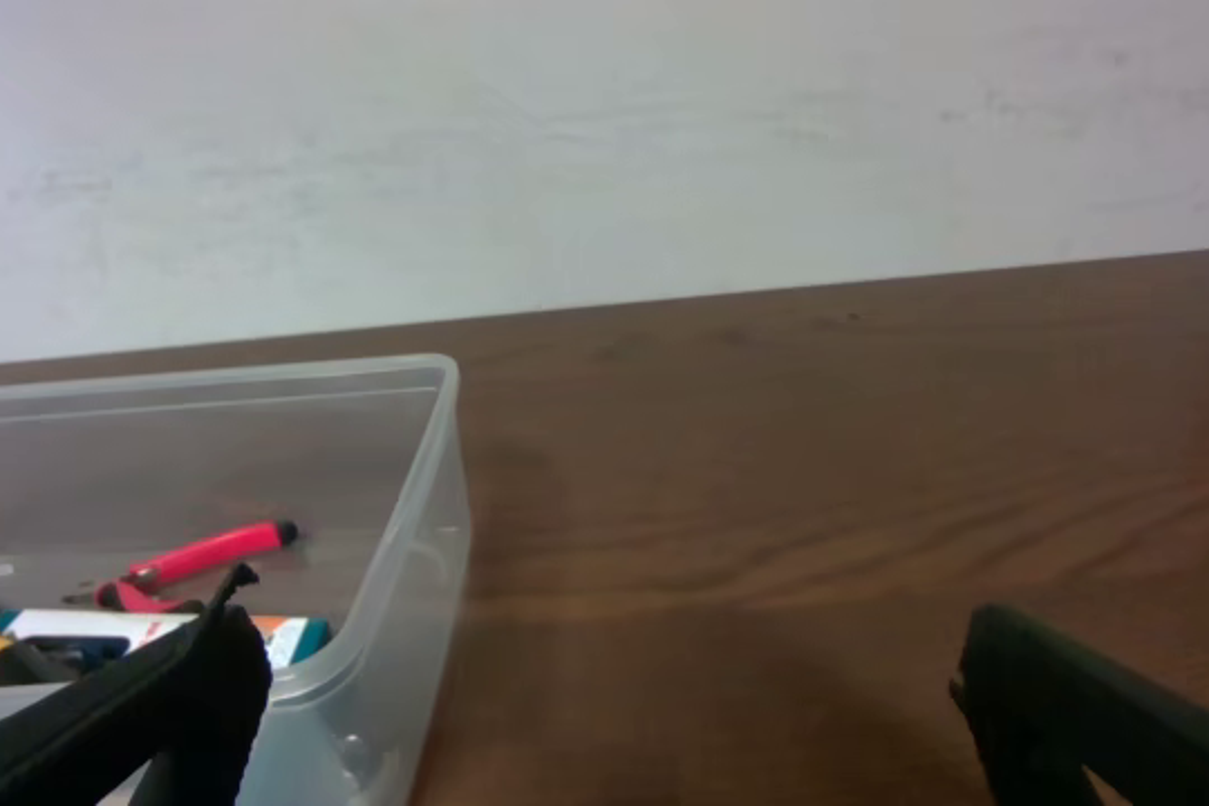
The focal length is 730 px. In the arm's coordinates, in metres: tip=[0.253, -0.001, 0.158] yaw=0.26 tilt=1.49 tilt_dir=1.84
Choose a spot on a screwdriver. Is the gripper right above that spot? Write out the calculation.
Screwdriver: at (14, 663)
Where the gripper would land: below the picture
Gap right in the picture ≈ -0.227 m
Gap up in the picture ≈ 0.113 m
Picture right, in the arm's axes = (cos(yaw), sin(yaw)) = (cos(0.26), sin(0.26)) = (0.966, 0.257)
Picture up, in the arm's axes = (-sin(yaw), cos(yaw)) = (-0.257, 0.966)
Move = gap right × picture right + gap up × picture up = -0.227 × (0.966, 0.257) + 0.113 × (-0.257, 0.966) = (-0.248, 0.051) m
New position = tip + move = (0.253, -0.001) + (-0.248, 0.051) = (0.005, 0.050) m
Distance to move = √((-0.248)² + 0.051²) = 0.253 m
Lined up (within 0.02 m)? 0.253 ≥ 0.02, so no
